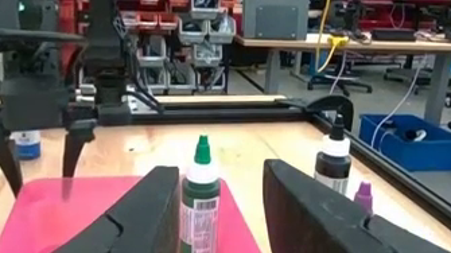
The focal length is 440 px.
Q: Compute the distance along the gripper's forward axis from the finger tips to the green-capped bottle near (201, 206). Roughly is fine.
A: 22 centimeters
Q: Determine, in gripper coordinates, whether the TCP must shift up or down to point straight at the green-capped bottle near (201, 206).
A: down
